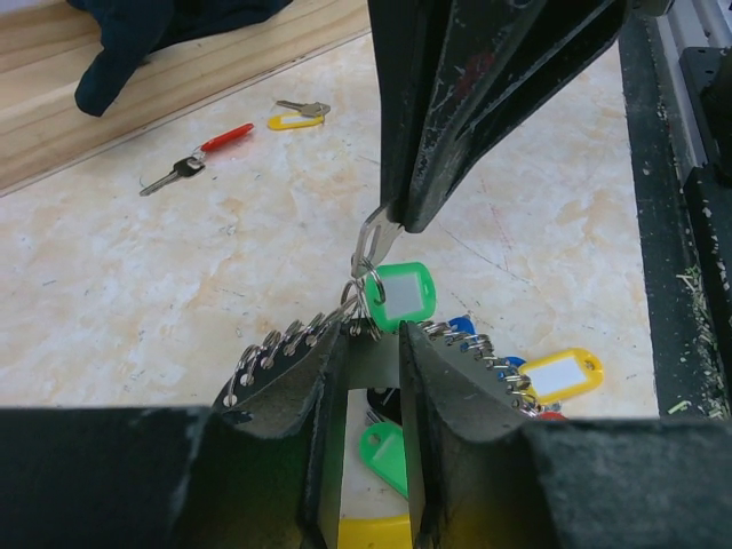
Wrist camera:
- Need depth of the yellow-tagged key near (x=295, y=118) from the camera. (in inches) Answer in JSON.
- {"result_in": 15.5}
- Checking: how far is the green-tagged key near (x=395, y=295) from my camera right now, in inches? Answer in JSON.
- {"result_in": 5.9}
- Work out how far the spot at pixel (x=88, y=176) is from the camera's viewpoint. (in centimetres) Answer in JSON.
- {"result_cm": 35.7}
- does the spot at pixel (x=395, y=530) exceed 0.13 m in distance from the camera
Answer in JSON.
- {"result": true}
